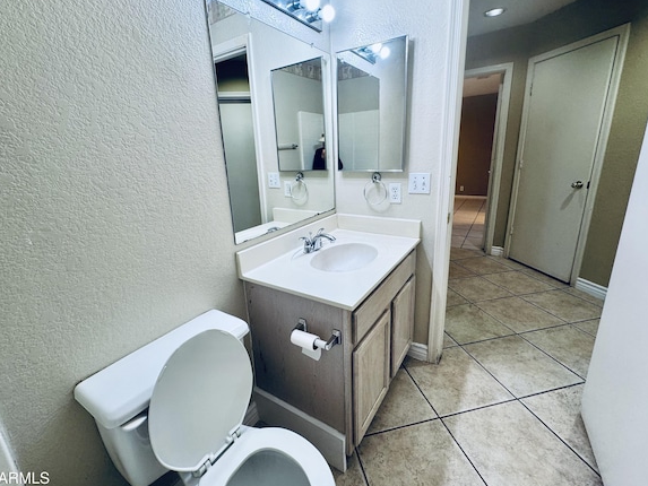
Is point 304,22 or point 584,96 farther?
point 584,96

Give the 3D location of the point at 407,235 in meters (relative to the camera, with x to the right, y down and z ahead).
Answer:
(0.48, -0.05, 1.67)

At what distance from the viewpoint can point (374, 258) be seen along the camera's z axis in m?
1.49

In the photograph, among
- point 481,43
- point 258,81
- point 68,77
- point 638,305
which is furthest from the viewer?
point 481,43

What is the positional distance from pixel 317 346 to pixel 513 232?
3.19 metres

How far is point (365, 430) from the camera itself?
4.33 feet

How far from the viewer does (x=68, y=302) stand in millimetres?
768

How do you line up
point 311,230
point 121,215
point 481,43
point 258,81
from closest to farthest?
point 121,215 → point 258,81 → point 311,230 → point 481,43

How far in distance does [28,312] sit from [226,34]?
1103 mm

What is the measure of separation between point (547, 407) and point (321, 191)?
5.43 ft

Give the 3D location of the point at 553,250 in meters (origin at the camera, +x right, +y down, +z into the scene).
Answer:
(2.25, 0.06, 2.87)

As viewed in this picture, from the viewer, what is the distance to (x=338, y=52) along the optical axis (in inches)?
63.7

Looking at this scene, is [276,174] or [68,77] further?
[276,174]

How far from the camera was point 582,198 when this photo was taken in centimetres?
257

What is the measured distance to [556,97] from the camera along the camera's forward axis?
2.66m

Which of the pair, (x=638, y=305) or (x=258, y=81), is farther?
(x=258, y=81)

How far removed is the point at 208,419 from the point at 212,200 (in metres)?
0.74

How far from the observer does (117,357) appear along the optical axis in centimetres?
89

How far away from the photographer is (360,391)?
3.88ft

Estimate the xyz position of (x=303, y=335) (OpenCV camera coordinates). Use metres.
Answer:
(-0.07, 0.33, 1.04)

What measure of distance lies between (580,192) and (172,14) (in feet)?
10.7

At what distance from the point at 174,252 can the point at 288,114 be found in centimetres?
96

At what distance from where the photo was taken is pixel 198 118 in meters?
1.01
